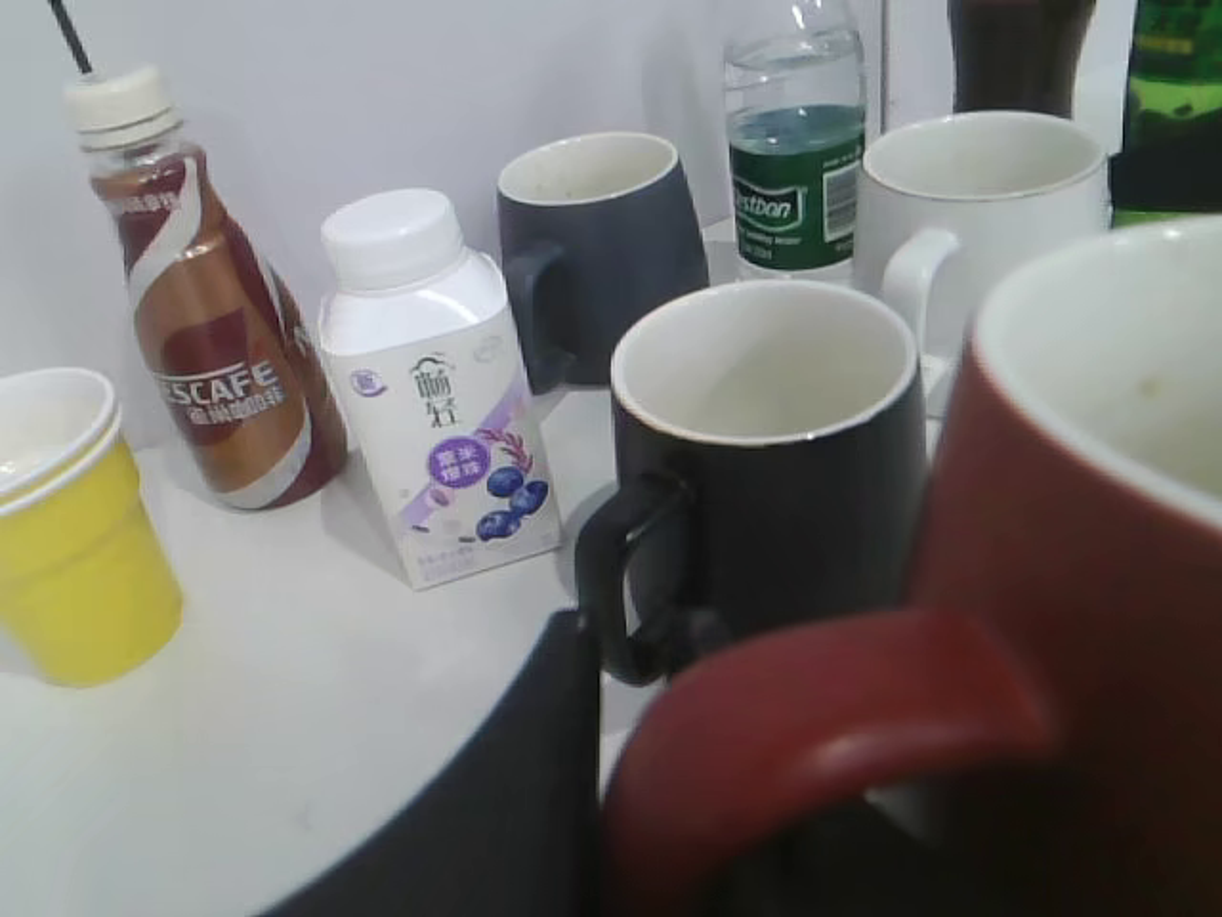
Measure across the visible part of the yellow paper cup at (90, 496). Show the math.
Actual size: about 9.9 cm
Endpoints: (90, 371), (90, 684)
Apparent size = 684 - 371 = 313 px
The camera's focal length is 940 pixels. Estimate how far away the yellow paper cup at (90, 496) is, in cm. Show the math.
Distance from the camera = focal length * actual size / apparent size = 940 * 9.9 / 313 = 29.7 cm
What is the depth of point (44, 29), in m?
0.339
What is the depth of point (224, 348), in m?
0.329
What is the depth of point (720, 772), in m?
0.069
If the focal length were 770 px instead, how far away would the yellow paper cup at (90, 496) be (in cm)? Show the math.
Distance from the camera = focal length * actual size / apparent size = 770 * 9.9 / 313 = 24.4 cm
